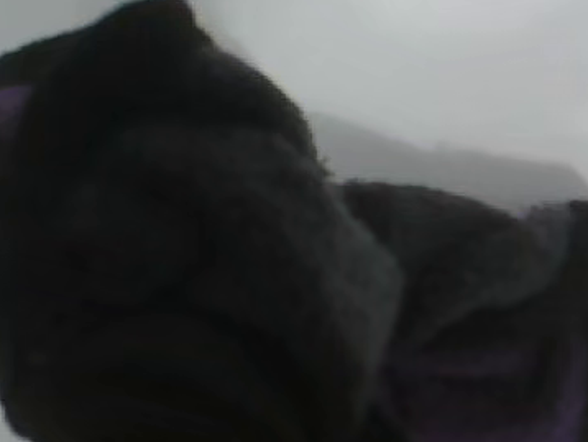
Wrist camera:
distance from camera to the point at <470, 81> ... 13.9 centimeters
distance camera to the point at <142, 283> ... 8.6 centimeters
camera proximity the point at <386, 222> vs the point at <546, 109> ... the point at <386, 222>
